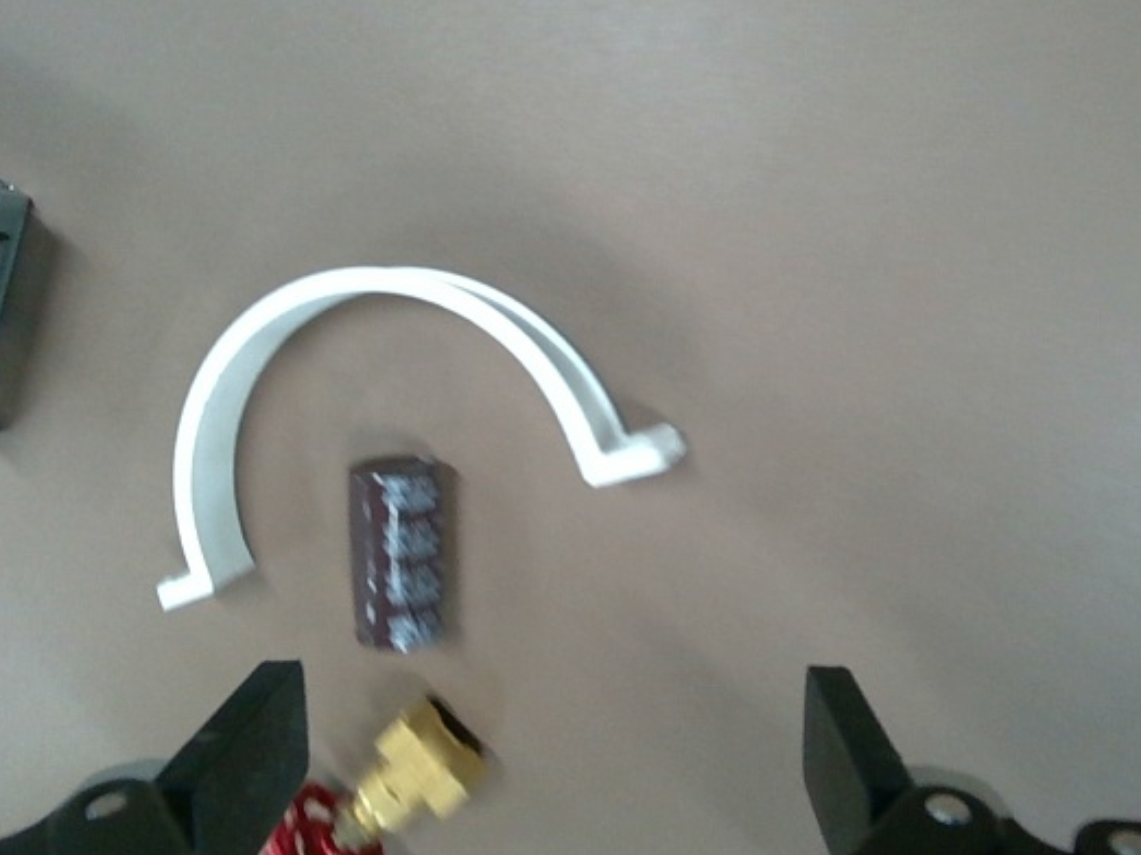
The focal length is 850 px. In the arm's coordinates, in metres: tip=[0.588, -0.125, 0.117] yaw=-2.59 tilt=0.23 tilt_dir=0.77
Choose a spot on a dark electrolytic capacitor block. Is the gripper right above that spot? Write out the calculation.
Dark electrolytic capacitor block: pixel (401, 549)
Where the gripper would land: (659, 527)
Error right in the image ~ -0.082 m
Error up in the image ~ -0.005 m
Image right, in the arm's axes = (cos(yaw), sin(yaw)) = (cos(-2.59), sin(-2.59)) = (-0.852, -0.524)
Image up, in the arm's axes = (-sin(yaw), cos(yaw)) = (0.524, -0.852)
Move = error right * image right + error up * image up = -0.082 * (-0.852, -0.524) + (-0.005) * (0.524, -0.852) = (0.067, 0.047) m
New position = tip + move = (0.588, -0.125) + (0.067, 0.047) = (0.655, -0.078) m
Distance to move = sqrt(0.067**2 + 0.047**2) = 0.082 m
Lined up (within 0.02 m)? 0.082 >= 0.02, so no
